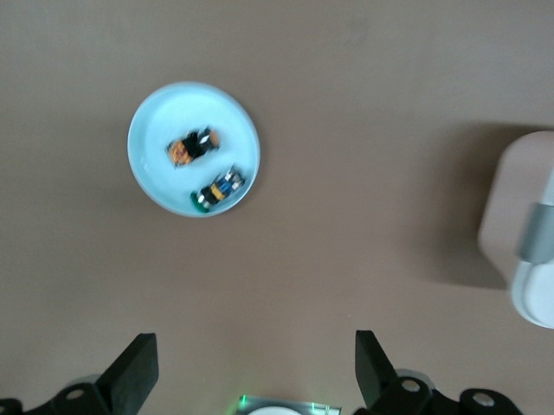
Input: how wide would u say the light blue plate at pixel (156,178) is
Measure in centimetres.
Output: The estimated width of the light blue plate at pixel (156,178) is 18.5 cm.
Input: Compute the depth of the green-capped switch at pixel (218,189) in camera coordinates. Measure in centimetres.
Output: The estimated depth of the green-capped switch at pixel (218,189) from the camera is 46.0 cm.
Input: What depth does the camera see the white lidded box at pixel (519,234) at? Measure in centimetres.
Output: From where the picture was taken, the white lidded box at pixel (519,234) is about 37.3 cm away.
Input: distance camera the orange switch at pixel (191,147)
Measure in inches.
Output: Measured from the camera, the orange switch at pixel (191,147) is 17.7 in away.
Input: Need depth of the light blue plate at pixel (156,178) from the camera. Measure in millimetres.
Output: Relative to the camera, the light blue plate at pixel (156,178) sits at a depth of 490 mm.
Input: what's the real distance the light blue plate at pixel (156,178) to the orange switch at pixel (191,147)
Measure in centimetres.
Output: The Euclidean distance from the light blue plate at pixel (156,178) to the orange switch at pixel (191,147) measures 8.3 cm.
